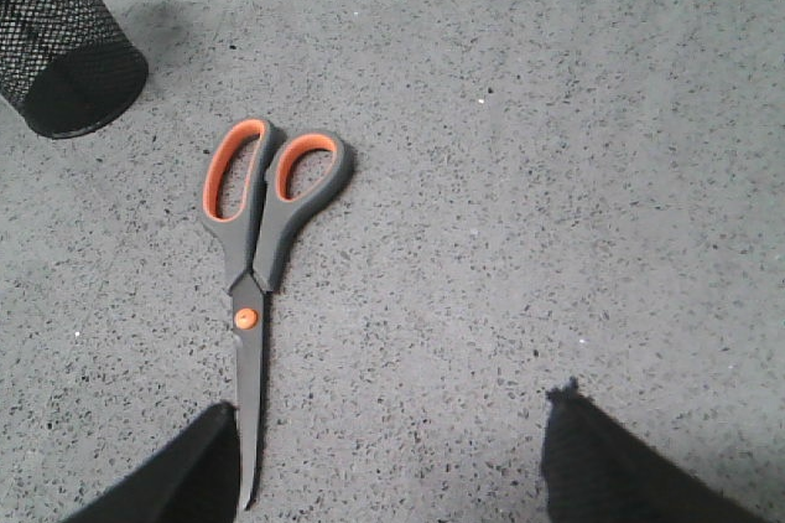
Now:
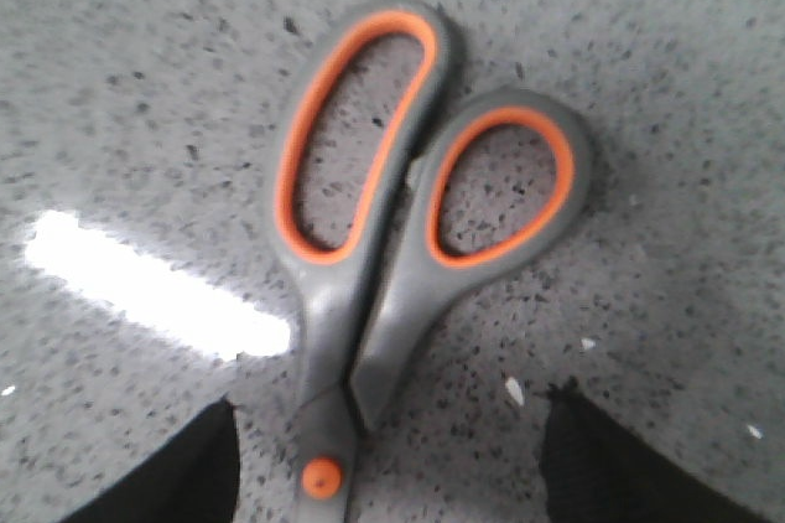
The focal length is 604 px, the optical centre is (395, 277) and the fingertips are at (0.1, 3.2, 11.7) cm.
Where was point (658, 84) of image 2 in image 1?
[375, 118]
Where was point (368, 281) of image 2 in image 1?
[253, 221]
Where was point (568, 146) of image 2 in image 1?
[337, 143]
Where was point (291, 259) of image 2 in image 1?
[215, 226]
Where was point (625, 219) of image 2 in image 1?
[377, 169]
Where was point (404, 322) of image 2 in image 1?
[273, 231]
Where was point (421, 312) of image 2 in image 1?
[281, 224]
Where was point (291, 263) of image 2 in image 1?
[215, 228]
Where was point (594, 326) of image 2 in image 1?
[377, 215]
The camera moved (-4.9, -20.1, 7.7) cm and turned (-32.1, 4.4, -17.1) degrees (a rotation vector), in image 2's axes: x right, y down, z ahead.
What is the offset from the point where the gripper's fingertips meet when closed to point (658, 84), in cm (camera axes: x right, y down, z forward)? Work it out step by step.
In image 1: (375, 118)
Lens distortion: small
Corrected for the turn = (375, 118) rotated by (32.1, -4.4, 17.1) degrees = (443, -369)
Shift in y = -369 - 84 = -453 px
Pixels from centre = -369 - 277 = -646 px
Depth = (focal length * move down - pixels from centre * move ahead) / shift = (604 * (-20.1) - (-646) * 7.7) / (-453) = (-12140.4 - (-4974.2)) / (-453) = -7166.2 / (-453) = 15.8 cm
Right of the camera ≈ 6.7 cm
Down from the camera ≈ -4.9 cm
Offset = (right, down, depth) - fingertips = (6.7, -4.9, 15.8) - (0.1, 3.2, 11.7) = (6.6, -8.1, 4.1) cm
Is that point where the fingertips would close? no
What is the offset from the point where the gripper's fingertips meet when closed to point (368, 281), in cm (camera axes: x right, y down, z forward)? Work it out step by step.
In image 1: (253, 221)
Lens distortion: small
Corrected for the turn = (253, 221) rotated by (32.1, -4.4, 17.1) degrees = (246, -253)
Shift in y = -253 - 281 = -534 px
Pixels from centre = -253 - 277 = -530 px
Depth = (focal length * move down - pixels from centre * move ahead) / shift = (604 * (-20.1) - (-530) * 7.7) / (-534) = (-12140.4 - (-4081)) / (-534) = -8059.4 / (-534) = 15.1 cm
Right of the camera = (x - centre x) * depth / focal length = (368 - 395) * 15.1 / 604 = -0.7 cm
Down from the camera = (y - centre y) * depth / focal length = (281 - 277) * 15.1 / 604 = 0.1 cm
Offset = (right, down, depth) - fingertips = (-0.7, 0.1, 15.1) - (0.1, 3.2, 11.7) = (-0.8, -3.1, 3.4) cm
Is that point where the fingertips would close? no
